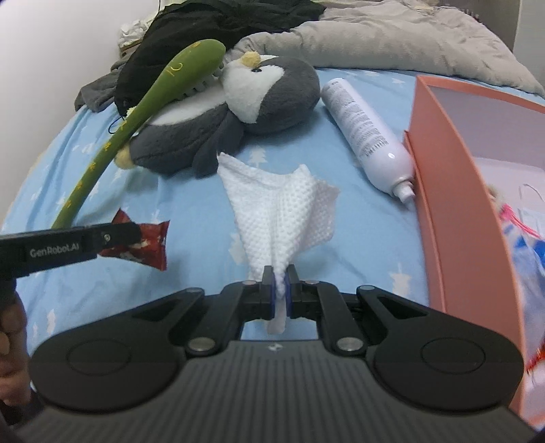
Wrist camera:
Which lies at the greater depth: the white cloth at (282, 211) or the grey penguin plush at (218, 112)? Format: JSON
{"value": "grey penguin plush"}
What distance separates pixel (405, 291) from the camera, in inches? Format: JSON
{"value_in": 8.2}
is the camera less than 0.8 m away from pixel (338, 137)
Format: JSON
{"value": true}
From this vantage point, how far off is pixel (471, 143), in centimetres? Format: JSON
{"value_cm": 27.3}
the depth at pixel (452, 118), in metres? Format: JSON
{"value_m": 0.253}
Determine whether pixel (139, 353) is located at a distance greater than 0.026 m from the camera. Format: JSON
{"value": true}
